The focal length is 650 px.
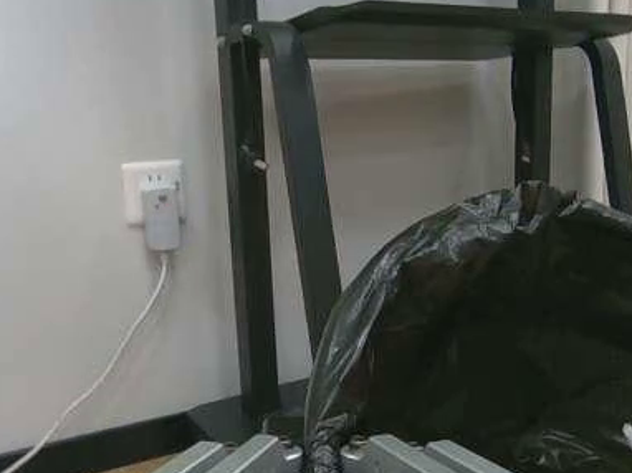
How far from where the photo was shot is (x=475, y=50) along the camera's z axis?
0.988m

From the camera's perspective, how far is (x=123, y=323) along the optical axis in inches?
35.52

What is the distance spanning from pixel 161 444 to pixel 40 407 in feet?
0.610

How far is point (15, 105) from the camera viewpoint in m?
0.807

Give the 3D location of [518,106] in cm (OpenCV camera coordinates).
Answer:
(32.3, -20.6, 107.6)

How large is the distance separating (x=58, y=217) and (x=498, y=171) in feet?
2.500

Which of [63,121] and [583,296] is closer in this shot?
[583,296]

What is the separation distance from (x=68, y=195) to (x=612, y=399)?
2.431 feet

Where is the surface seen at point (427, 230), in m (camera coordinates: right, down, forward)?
(0.037, -0.001, 0.223)

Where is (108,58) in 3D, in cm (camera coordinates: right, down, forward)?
(-27.4, -23.3, 85.5)

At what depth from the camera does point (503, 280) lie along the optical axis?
0.245m

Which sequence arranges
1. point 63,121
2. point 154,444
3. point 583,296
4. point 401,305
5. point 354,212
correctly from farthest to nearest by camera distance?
point 354,212 > point 154,444 > point 63,121 > point 583,296 > point 401,305

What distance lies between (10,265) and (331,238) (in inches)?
16.99

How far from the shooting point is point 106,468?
2.972 feet

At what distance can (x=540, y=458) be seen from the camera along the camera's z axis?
0.274 m

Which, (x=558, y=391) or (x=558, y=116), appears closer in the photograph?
(x=558, y=391)

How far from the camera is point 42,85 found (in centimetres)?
81.9

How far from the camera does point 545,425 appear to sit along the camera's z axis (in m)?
0.277

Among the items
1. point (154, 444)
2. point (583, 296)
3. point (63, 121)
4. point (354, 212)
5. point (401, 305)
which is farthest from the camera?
point (354, 212)

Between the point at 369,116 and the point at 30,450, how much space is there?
70.8 cm

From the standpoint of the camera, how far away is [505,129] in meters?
1.197

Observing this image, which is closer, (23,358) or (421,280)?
(421,280)

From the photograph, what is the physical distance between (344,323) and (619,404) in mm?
148
